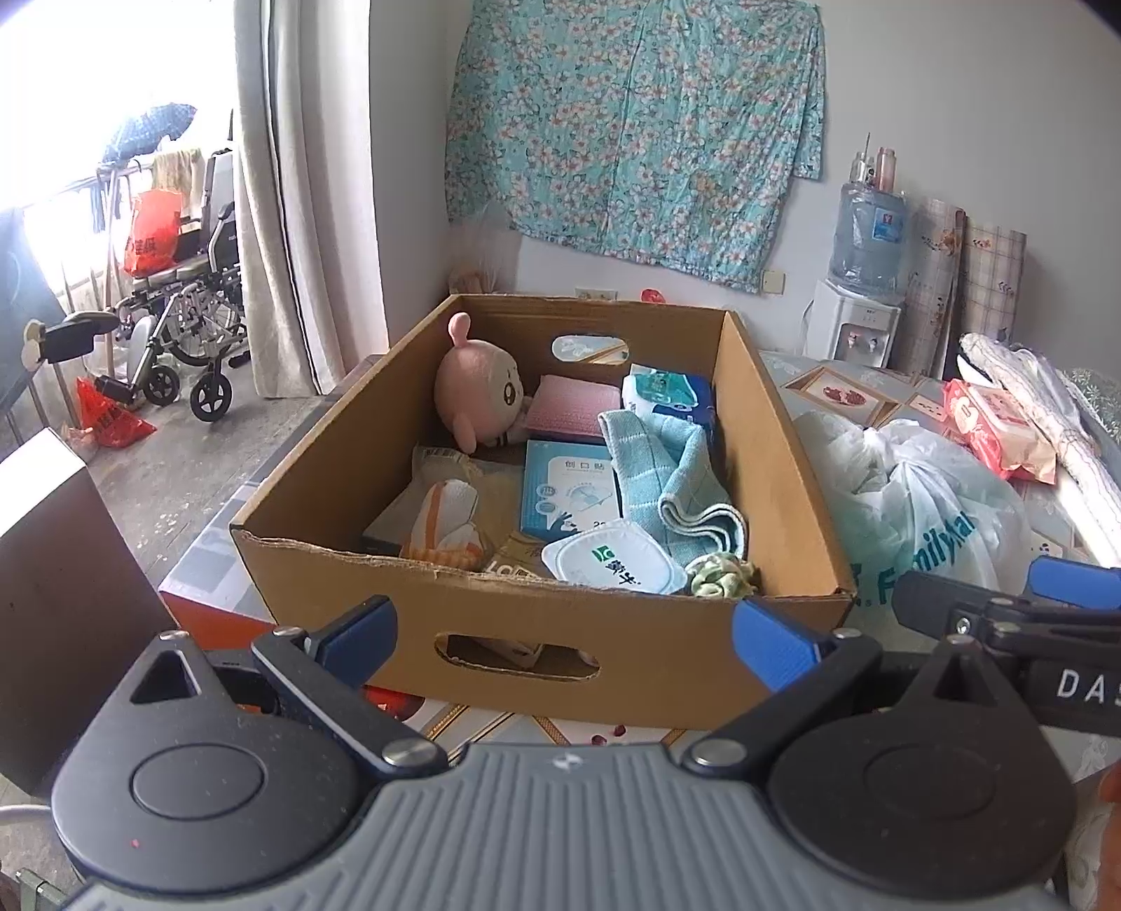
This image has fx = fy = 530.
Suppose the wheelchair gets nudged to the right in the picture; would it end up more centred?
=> yes
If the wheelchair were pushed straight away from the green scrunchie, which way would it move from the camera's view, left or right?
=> left
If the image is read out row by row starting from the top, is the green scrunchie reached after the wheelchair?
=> yes
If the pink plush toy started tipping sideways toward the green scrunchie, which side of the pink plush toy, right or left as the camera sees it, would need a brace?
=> right
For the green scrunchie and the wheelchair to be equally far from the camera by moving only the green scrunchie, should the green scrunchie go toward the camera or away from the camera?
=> away from the camera
